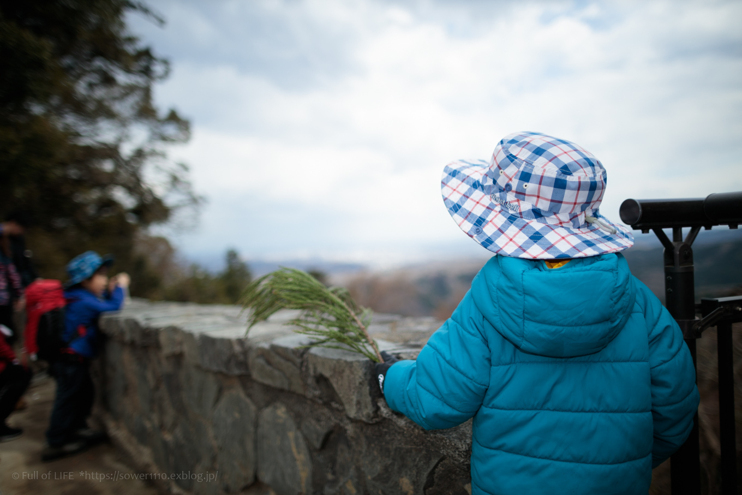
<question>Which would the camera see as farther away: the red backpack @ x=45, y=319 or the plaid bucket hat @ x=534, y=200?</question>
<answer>the red backpack</answer>
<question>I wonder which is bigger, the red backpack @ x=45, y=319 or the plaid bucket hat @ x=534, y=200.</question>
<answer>the red backpack</answer>
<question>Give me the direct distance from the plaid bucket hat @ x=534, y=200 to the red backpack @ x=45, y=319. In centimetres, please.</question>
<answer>207 centimetres</answer>
